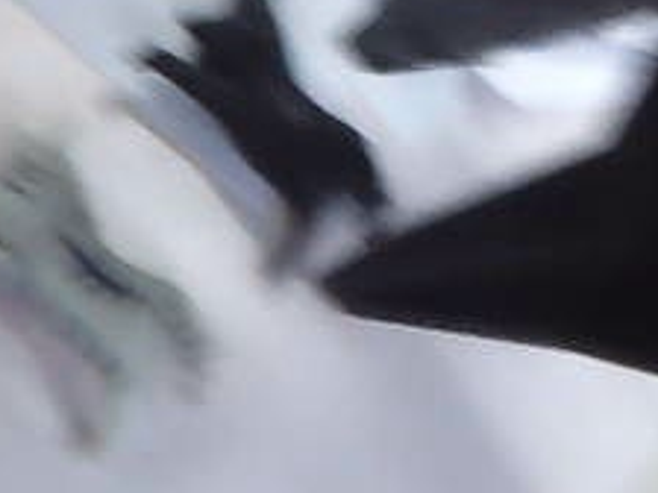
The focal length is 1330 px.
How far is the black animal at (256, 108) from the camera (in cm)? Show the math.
Actual size ≈ 4.7 cm
Endpoints: (200, 18), (322, 212)
Size in the image = √((322 - 200)² + (212 - 18)²) = 229 px
Depth = focal length × actual size / size in the image = 1330 × 4.7 / 229 = 27.3 cm
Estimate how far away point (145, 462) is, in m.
0.248
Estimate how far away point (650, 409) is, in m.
0.301
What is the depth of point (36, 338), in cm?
24.3
